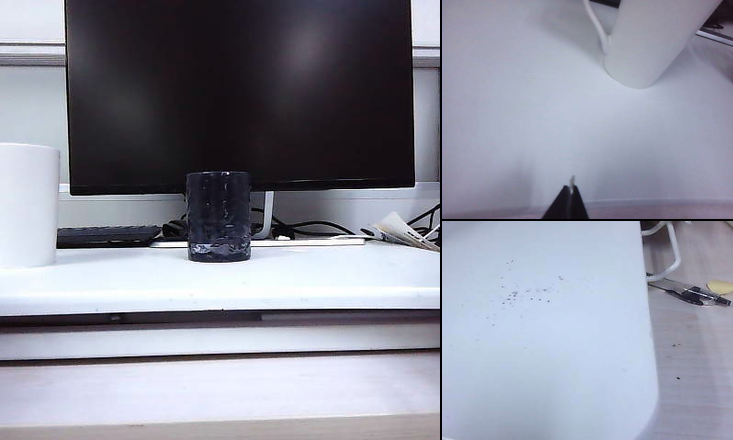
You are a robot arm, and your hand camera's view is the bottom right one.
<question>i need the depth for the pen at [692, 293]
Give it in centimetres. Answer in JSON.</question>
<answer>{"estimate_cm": 31.2}</answer>
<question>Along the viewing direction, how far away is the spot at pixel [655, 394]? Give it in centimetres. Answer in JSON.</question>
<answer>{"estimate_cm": 17.3}</answer>
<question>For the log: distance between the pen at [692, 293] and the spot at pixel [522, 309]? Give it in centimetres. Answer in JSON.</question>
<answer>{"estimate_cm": 16.6}</answer>
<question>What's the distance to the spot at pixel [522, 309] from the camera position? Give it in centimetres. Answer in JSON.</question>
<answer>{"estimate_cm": 23.0}</answer>
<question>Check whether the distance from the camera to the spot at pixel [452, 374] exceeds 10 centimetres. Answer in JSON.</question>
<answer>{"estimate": true}</answer>
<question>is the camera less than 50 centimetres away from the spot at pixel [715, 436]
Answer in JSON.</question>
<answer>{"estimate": true}</answer>
